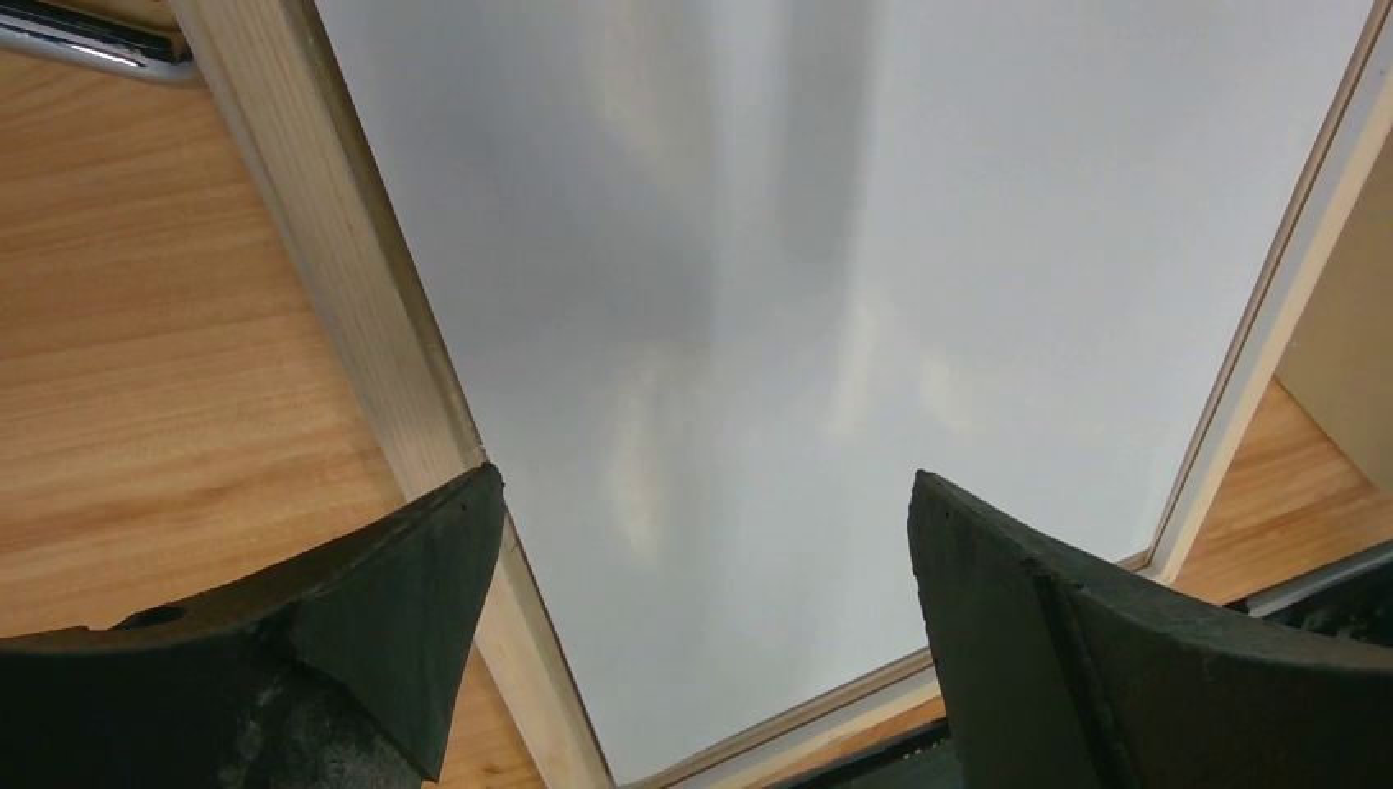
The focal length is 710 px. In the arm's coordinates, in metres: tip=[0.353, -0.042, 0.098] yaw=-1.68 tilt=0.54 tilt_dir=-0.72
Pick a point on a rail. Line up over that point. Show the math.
Rail: at (378, 329)
Going straight down, the gripper lands at: (637, 380)
Error right in the picture ~ -0.059 m
Error up in the picture ~ 0.029 m
Picture right, in the arm's axes = (cos(yaw), sin(yaw)) = (cos(-1.68), sin(-1.68)) = (-0.109, -0.994)
Picture up, in the arm's axes = (-sin(yaw), cos(yaw)) = (0.994, -0.109)
Move = error right * picture right + error up * picture up = -0.059 * (-0.109, -0.994) + 0.029 * (0.994, -0.109) = (0.035, 0.055) m
Goal = tip + move = (0.353, -0.042) + (0.035, 0.055) = (0.388, 0.013) m
Distance to move = sqrt(0.035**2 + 0.055**2) = 0.065 m
Lined up already (within 0.02 m)? 0.065 >= 0.02, so no
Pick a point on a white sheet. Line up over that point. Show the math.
White sheet: at (823, 329)
Going straight down, the gripper lands at: (637, 380)
Error right in the picture ~ 0.057 m
Error up in the picture ~ 0.008 m
Picture right, in the arm's axes = (cos(yaw), sin(yaw)) = (cos(-1.68), sin(-1.68)) = (-0.109, -0.994)
Picture up, in the arm's axes = (-sin(yaw), cos(yaw)) = (0.994, -0.109)
Move = error right * picture right + error up * picture up = 0.057 * (-0.109, -0.994) + 0.008 * (0.994, -0.109) = (0.002, -0.058) m
Goal = tip + move = (0.353, -0.042) + (0.002, -0.058) = (0.355, -0.100) m
Distance to move = sqrt(0.002**2 + (-0.058)**2) = 0.058 m
Lined up already (within 0.02 m)? 0.058 >= 0.02, so no
